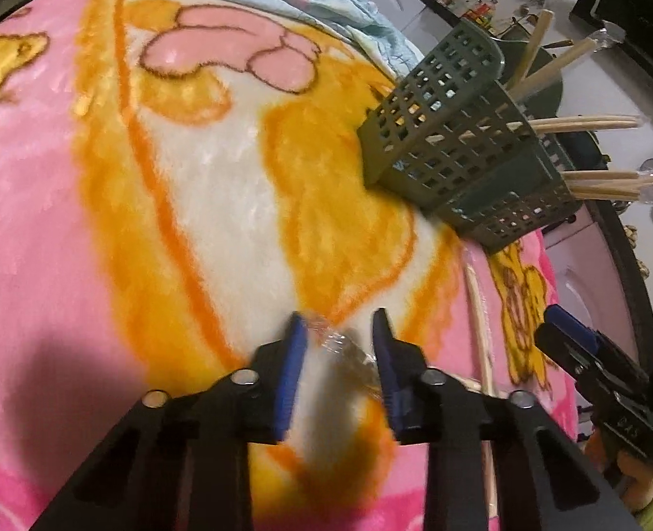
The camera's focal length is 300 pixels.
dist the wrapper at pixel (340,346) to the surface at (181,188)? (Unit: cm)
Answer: ~9.6 centimeters
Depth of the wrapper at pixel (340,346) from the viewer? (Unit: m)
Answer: ~0.128 meters
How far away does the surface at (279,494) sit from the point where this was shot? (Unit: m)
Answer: ~0.085 meters
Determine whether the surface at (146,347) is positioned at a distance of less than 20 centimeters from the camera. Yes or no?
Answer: yes
